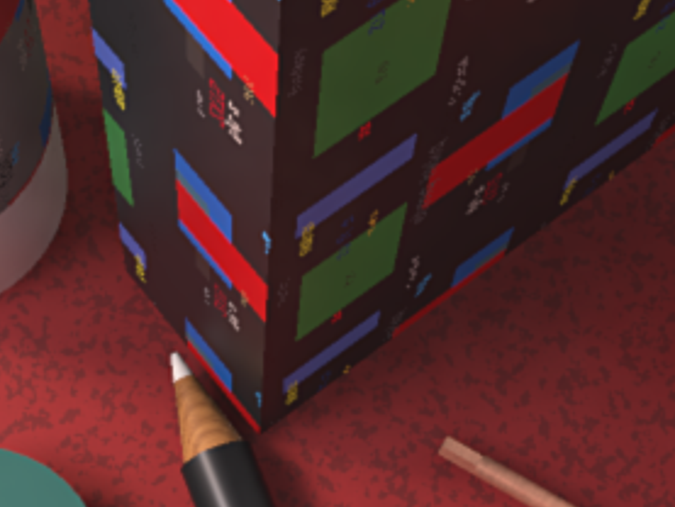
### Find the distance between the surface at <617, 171> and the camera. Roughly is fine. Use a full sentence.
The distance from the camera to the surface at <617, 171> comes out to 479 millimetres.

### What distance separates the surface at <123, 120> from the camera? Roughly is fine. Use a full sentence.
The distance between the lens and the surface at <123, 120> is 373 millimetres.

### Can you measure the surface at <461, 52> to the surface at <617, 171>? Roughly is fine. Use a full sentence.
A string stretched from the surface at <461, 52> to the surface at <617, 171> would measure 160 millimetres.

### Has the surface at <434, 196> got more than 750 millimetres of space between it and the camera?
No

### i need the depth for the surface at <269, 420>
Roughly is fine. Use a full sentence.
The surface at <269, 420> has a depth from the camera of 439 millimetres.

### Tell me how far into the scene the surface at <461, 52> sits, measured from the camera. Roughly is fine. Use a full sentence.
The image puts the surface at <461, 52> at a depth of 327 millimetres.

